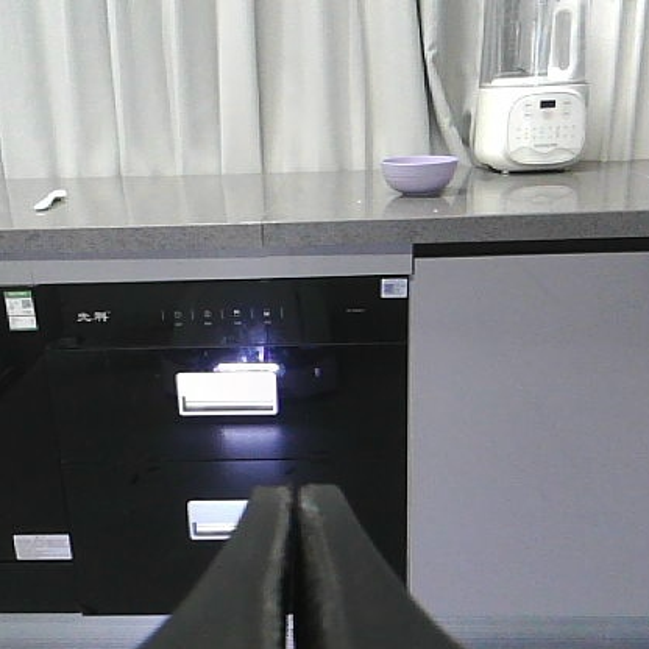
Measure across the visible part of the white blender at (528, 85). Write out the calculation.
Physical size ~ 20.2 cm
Endpoints: (479, 85), (587, 85)
Size in the image = 587 - 479 = 108 px
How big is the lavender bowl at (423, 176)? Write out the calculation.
Physical size ~ 11.4 cm
Endpoints: (384, 176), (453, 176)
Size in the image = 453 - 384 = 69 px
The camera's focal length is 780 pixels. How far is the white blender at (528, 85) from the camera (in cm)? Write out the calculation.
Depth = focal length * physical size / size in the image = 780 * 20.2 / 108 = 145.9 cm
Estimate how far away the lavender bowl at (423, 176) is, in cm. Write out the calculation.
Depth = focal length * physical size / size in the image = 780 * 11.4 / 69 = 128.9 cm
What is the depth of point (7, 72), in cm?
173.5
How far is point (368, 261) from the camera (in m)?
1.190
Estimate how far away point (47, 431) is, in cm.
131.8
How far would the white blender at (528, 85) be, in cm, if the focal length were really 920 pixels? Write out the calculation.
Depth = focal length * physical size / size in the image = 920 * 20.2 / 108 = 172.1 cm
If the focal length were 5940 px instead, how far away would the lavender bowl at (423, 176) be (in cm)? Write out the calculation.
Depth = focal length * physical size / size in the image = 5940 * 11.4 / 69 = 981.4 cm
